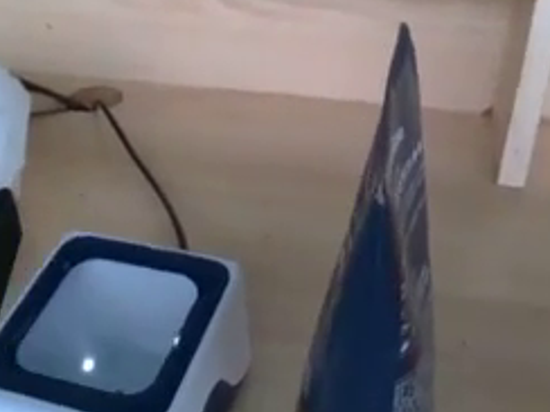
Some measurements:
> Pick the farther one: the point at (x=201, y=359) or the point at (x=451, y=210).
the point at (x=451, y=210)
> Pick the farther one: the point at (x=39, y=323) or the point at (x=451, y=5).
the point at (x=451, y=5)
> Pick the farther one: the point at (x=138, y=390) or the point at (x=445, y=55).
the point at (x=445, y=55)
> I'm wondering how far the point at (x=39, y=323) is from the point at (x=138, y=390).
61 mm
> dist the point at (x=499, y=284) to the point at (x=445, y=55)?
217 mm
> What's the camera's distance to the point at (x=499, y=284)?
433 mm
